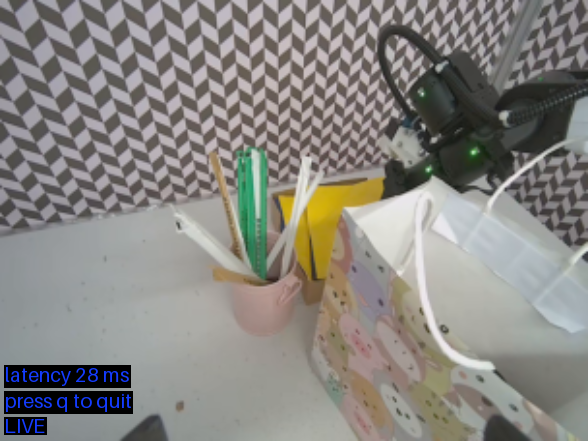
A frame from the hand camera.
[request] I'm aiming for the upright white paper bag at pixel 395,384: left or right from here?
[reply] Right.
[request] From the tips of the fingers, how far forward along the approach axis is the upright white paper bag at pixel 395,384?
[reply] 13.8 cm.
